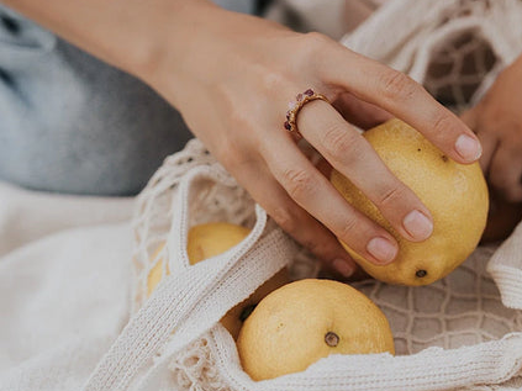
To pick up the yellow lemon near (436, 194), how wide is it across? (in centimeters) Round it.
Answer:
Somewhere near 7 centimeters.
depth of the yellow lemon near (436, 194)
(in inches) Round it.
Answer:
21 inches.
